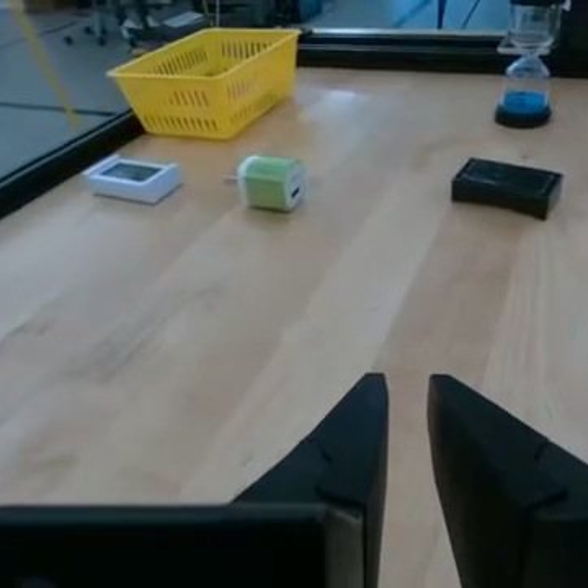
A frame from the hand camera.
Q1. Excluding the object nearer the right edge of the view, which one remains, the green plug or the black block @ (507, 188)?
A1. The green plug

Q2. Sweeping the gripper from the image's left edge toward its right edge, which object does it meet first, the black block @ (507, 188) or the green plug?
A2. The green plug

